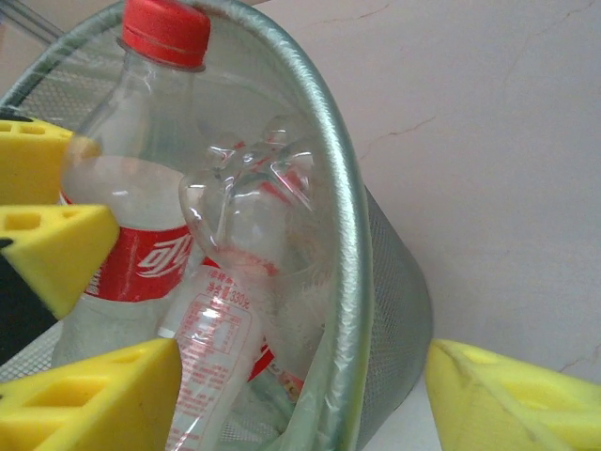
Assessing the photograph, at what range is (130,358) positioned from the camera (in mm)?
80

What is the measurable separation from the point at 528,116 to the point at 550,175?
0.200ft

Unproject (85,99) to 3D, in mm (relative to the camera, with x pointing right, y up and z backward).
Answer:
(-124, 74, -213)

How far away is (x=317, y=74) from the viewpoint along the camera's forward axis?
107mm

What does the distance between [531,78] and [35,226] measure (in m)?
0.402

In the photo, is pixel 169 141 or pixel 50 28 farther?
pixel 50 28

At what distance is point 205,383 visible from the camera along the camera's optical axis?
183mm

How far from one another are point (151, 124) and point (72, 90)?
101mm

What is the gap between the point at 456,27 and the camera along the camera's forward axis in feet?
1.280

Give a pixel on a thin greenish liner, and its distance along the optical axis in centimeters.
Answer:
(315, 423), 8.1 centimeters

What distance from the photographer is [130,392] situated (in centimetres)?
6.8

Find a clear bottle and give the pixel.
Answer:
[249, 202]

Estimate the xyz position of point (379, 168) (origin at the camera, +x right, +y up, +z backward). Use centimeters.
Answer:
(8.6, 6.0, -39.2)

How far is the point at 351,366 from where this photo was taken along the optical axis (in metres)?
0.078

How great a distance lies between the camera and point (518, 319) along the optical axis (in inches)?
11.86

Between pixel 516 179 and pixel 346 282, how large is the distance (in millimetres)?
311

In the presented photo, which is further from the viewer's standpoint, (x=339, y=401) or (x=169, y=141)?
(x=169, y=141)

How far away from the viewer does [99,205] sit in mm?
138

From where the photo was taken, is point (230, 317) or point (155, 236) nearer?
point (155, 236)
